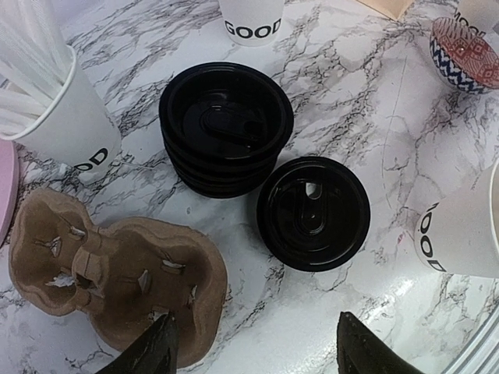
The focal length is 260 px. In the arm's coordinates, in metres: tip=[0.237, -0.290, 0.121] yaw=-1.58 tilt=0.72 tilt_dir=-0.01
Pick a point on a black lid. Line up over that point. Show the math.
Black lid: pixel (313, 208)
Where the gripper would land: (257, 298)
Gap right in the picture ~ 0.046 m
Gap up in the picture ~ 0.072 m
Picture right, in the arm's axes = (cos(yaw), sin(yaw)) = (cos(-1.58), sin(-1.58)) = (-0.009, -1.000)
Picture up, in the arm's axes = (-sin(yaw), cos(yaw)) = (1.000, -0.009)
Move = gap right * picture right + gap up * picture up = 0.046 * (-0.009, -1.000) + 0.072 * (1.000, -0.009) = (0.072, -0.047) m
Goal = tip + move = (0.237, -0.290) + (0.072, -0.047) = (0.309, -0.337) m
Length of the move = sqrt(0.072**2 + (-0.047)**2) = 0.086 m
Lined up before moving (within 0.02 m)? 0.086 >= 0.02, so no
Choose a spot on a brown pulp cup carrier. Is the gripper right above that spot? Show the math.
Brown pulp cup carrier: pixel (134, 270)
Where the gripper would land: (257, 298)
Gap right in the picture ~ -0.102 m
Gap up in the picture ~ 0.020 m
Picture right, in the arm's axes = (cos(yaw), sin(yaw)) = (cos(-1.58), sin(-1.58)) = (-0.009, -1.000)
Picture up, in the arm's axes = (-sin(yaw), cos(yaw)) = (1.000, -0.009)
Move = gap right * picture right + gap up * picture up = -0.102 * (-0.009, -1.000) + 0.020 * (1.000, -0.009) = (0.021, 0.102) m
Goal = tip + move = (0.237, -0.290) + (0.021, 0.102) = (0.258, -0.188) m
Length of the move = sqrt(0.021**2 + 0.102**2) = 0.104 m
Lined up (within 0.02 m)? 0.104 >= 0.02, so no
